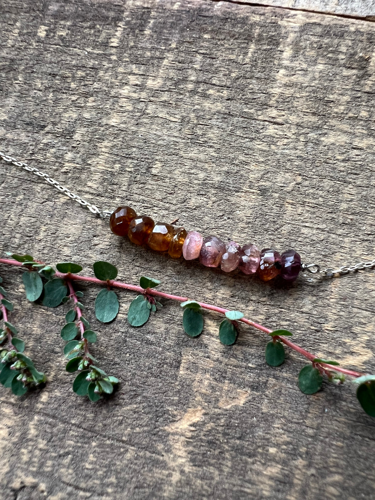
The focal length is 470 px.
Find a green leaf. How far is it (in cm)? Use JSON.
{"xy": [106, 305], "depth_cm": 8.7}
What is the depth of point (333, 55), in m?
0.094
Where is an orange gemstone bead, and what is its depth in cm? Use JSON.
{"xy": [177, 242], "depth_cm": 8.8}
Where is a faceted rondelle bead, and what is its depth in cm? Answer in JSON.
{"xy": [211, 251], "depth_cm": 8.6}
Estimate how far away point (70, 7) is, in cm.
10.4
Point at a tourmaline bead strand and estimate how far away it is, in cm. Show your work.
Pixel: (204, 248)
Edge pixels: (109, 221), (298, 272)
Size in pixels = sqrt((298 - 109)**2 + (272 - 221)**2) = 196 px
Physical size ~ 3.6 cm
Depth = focal length * physical size / size in pixels = 470 * 3.6 / 196 = 8.6 cm
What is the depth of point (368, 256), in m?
0.086
